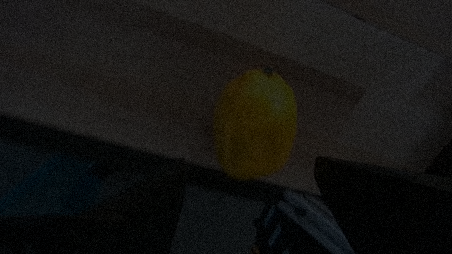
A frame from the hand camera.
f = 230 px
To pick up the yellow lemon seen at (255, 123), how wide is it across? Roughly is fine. 45 mm.
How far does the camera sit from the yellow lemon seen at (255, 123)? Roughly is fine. 111 mm.
